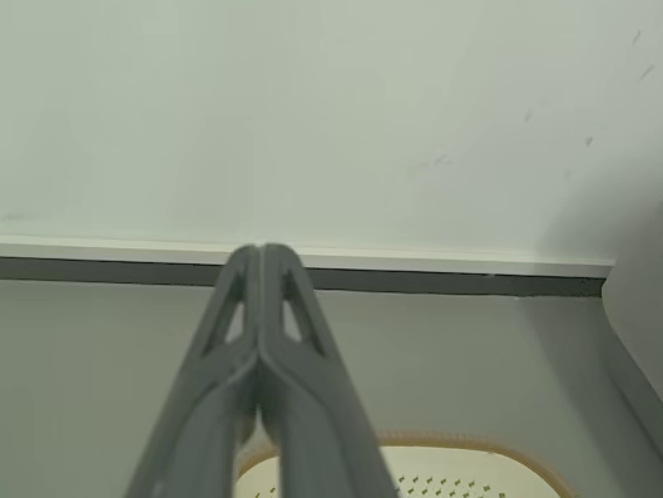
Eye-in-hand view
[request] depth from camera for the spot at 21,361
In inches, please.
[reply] 24.9 inches.
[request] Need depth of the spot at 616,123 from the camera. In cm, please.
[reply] 73.3 centimeters.
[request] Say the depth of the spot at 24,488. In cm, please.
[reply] 53.4 centimeters.
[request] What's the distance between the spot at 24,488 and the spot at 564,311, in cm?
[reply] 70.5 centimeters.
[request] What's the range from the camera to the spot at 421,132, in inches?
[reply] 27.3 inches.
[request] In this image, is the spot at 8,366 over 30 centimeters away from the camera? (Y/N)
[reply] Y.
